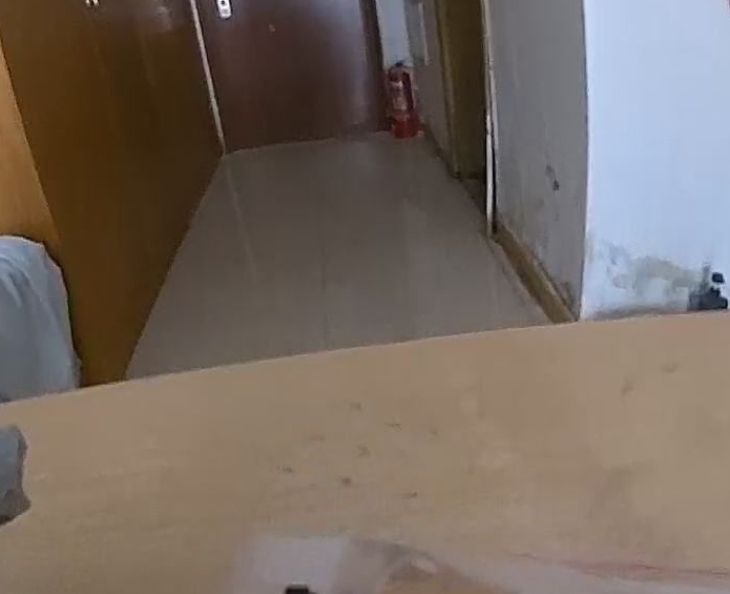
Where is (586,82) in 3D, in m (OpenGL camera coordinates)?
(0.459, 0.467, -1.253)

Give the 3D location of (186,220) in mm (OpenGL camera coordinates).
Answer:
(-751, 346, -2687)

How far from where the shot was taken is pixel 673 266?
1453 mm

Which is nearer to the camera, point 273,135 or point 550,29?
point 550,29

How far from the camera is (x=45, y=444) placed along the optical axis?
33.2 cm

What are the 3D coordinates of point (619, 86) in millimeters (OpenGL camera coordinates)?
(532, 467, -1249)

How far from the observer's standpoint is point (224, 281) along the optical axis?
7.134 ft

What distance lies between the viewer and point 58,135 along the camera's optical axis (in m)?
1.49

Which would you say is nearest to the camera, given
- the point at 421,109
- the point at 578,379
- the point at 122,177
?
the point at 578,379

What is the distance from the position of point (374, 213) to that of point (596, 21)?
1.47 metres

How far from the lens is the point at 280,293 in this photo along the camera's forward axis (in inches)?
80.75

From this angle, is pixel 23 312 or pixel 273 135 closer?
pixel 23 312

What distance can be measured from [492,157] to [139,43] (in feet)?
4.53

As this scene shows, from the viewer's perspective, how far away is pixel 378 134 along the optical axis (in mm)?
3679

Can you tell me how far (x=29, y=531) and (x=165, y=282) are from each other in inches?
80.82

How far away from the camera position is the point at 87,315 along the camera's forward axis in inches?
60.55

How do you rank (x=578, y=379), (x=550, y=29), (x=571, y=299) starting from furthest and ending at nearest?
(x=571, y=299)
(x=550, y=29)
(x=578, y=379)

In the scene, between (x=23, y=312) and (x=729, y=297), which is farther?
(x=729, y=297)

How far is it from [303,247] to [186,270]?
431 millimetres

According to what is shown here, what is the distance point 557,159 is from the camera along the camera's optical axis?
152.9 cm

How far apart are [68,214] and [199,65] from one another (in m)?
2.13

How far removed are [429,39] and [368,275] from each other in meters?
1.40

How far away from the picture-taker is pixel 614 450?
283 millimetres
